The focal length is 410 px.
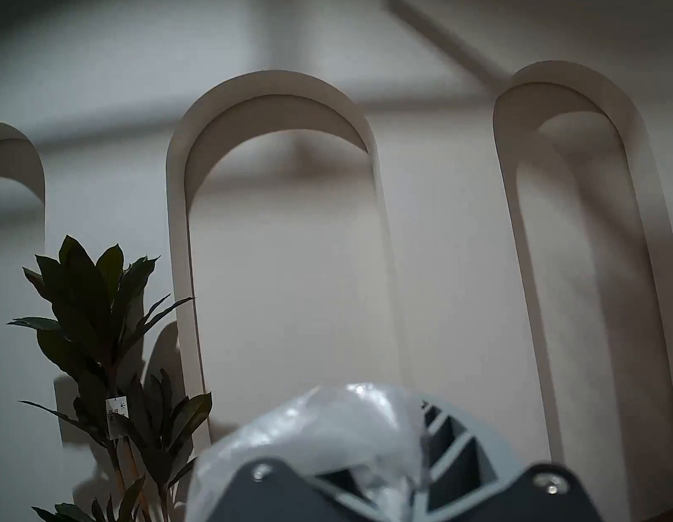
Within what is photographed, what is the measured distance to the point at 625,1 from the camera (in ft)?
5.687

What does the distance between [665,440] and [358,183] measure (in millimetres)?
1872

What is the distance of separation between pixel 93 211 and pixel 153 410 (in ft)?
2.468

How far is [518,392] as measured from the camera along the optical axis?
142.4 centimetres

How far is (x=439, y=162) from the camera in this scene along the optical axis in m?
1.575

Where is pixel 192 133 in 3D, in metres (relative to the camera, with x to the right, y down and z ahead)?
(-0.595, -0.521, 1.717)

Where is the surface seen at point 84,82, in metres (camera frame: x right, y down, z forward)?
(-1.032, -0.719, 1.631)

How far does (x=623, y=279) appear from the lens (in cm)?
168.1

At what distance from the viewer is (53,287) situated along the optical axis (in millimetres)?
1164

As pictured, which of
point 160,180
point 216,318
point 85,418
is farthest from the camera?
point 216,318

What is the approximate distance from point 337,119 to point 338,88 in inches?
7.57

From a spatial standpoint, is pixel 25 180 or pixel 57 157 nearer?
pixel 57 157

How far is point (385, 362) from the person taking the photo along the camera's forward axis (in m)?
1.628

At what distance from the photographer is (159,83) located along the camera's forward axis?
5.337 feet

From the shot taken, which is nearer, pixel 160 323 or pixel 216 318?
pixel 160 323

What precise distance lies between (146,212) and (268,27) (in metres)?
0.887

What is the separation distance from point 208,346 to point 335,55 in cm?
127.0

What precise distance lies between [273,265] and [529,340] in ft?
3.484

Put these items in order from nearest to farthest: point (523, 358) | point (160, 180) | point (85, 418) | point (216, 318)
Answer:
point (85, 418) < point (523, 358) < point (160, 180) < point (216, 318)

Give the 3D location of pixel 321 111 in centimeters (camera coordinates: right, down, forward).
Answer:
(-7.7, -65.7, 181.3)

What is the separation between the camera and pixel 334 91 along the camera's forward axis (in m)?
1.662

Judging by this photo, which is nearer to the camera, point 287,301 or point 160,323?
point 160,323

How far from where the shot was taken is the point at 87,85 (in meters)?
1.628
